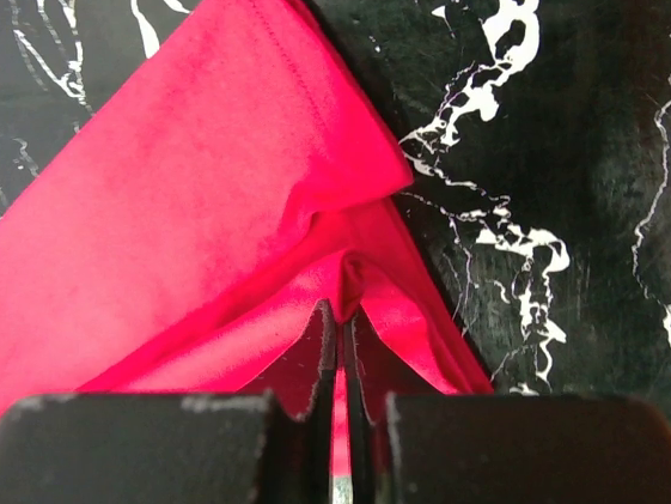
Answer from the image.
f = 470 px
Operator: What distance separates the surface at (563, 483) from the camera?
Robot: 3.0 centimetres
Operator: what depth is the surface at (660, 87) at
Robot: 12.9 centimetres
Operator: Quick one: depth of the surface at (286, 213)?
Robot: 18.1 centimetres
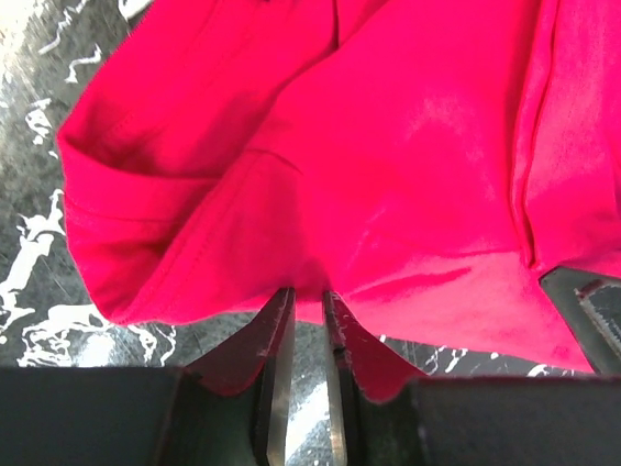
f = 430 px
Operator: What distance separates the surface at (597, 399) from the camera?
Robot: 3.2 centimetres
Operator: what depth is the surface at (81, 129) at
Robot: 12.0 centimetres
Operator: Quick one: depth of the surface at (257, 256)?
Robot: 14.5 centimetres
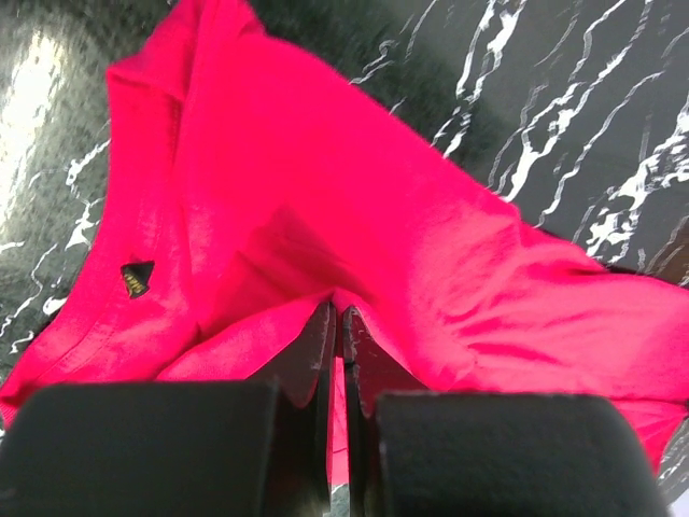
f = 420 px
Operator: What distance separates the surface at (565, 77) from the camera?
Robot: 21.7 centimetres
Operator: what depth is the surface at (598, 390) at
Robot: 36.6 centimetres
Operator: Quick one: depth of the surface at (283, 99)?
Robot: 16.0 centimetres
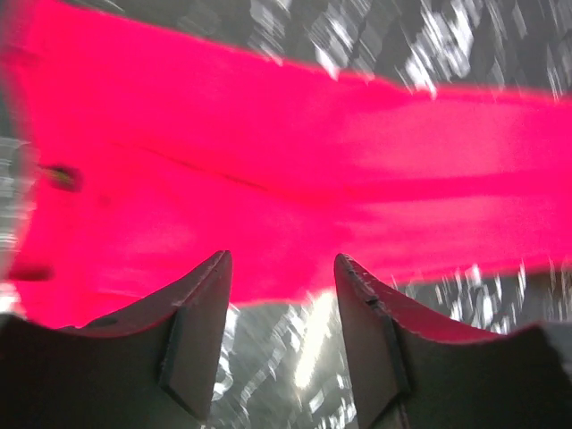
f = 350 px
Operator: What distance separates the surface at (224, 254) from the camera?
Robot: 14.0 centimetres
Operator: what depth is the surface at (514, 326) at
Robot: 42.5 centimetres
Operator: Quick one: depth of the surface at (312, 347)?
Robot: 32.8 centimetres
